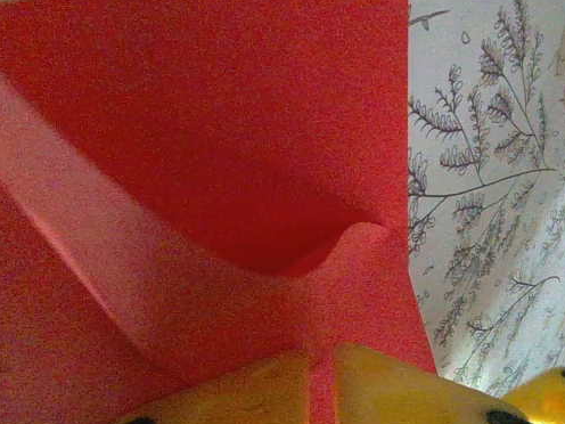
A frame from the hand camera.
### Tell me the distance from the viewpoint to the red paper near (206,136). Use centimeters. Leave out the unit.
6.4

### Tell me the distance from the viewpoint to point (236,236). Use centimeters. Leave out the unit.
7.3

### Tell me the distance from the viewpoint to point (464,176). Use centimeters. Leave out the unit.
12.0

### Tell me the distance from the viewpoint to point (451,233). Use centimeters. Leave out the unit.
12.4

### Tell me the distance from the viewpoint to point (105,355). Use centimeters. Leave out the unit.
6.4

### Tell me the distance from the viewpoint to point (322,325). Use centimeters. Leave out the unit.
9.3

